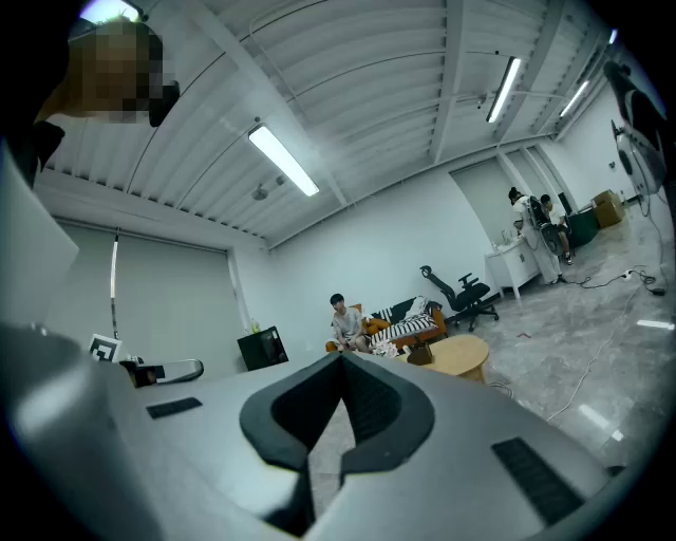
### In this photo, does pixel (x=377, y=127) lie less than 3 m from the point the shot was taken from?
Yes.

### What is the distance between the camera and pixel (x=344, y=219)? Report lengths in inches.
119.1 in.

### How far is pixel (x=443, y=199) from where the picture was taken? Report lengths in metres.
2.486 m.

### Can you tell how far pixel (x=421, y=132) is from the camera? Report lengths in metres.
1.844 m.

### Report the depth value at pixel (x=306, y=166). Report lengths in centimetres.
193.9 cm.

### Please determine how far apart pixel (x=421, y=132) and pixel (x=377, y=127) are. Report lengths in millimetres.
862 mm.

